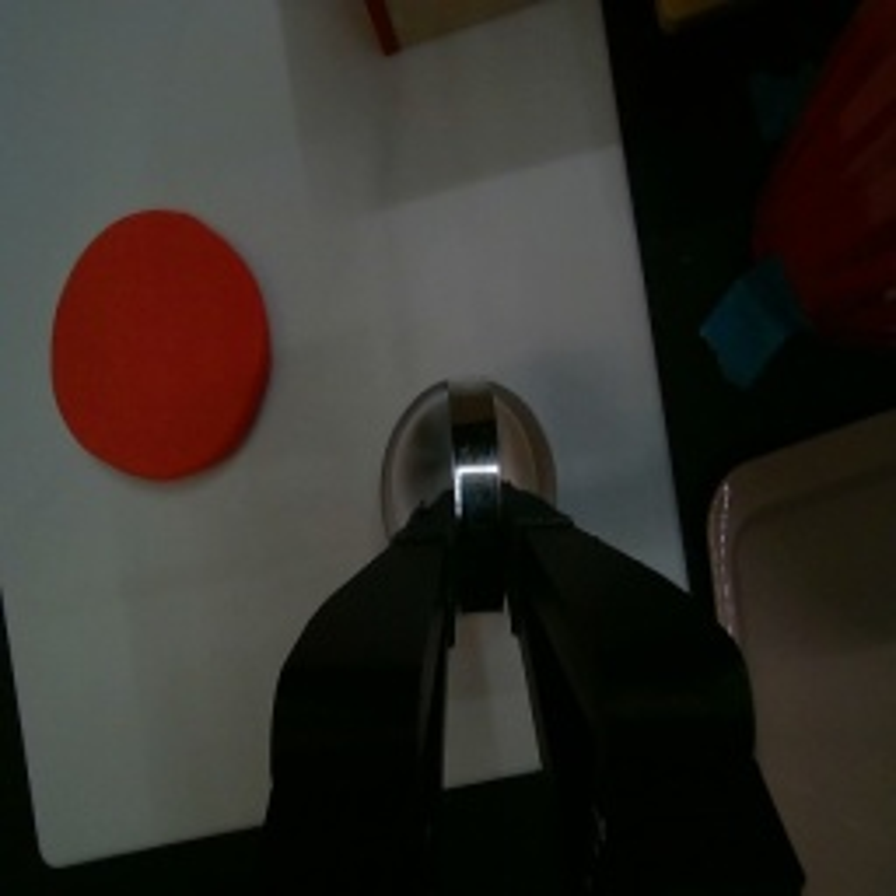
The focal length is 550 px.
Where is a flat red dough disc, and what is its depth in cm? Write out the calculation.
Location: (162, 341)
Opposite edges: (54, 346), (271, 346)
Size in the image = 271 − 54 = 217 px
Physical size ≈ 8.7 cm
Distance = focal length × physical size / size in the image = 550 × 8.7 / 217 = 22.1 cm
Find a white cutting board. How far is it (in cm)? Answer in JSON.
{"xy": [211, 652], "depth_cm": 21.3}
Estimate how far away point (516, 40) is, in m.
0.200
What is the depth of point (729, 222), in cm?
19.9
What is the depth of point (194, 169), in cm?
21.1
